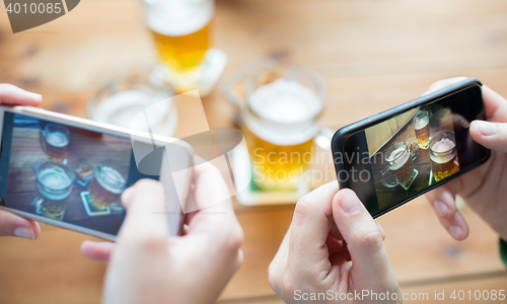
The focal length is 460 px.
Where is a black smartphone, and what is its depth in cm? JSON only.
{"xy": [411, 147], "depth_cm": 37.7}
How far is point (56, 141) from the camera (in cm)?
40.3
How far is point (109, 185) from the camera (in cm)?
40.7
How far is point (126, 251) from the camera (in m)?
0.32
